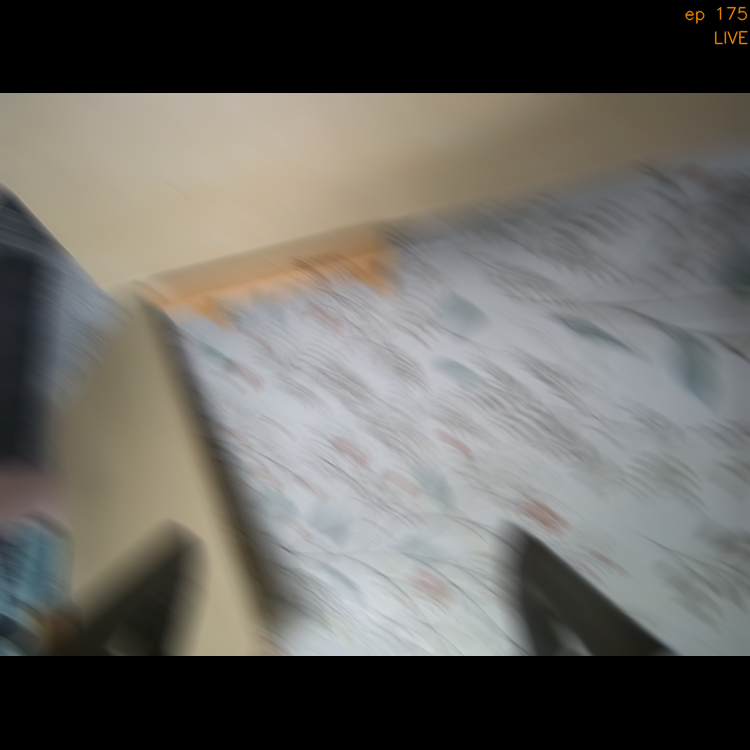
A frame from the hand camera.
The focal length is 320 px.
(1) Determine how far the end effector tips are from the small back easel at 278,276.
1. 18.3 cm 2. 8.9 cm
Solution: 1
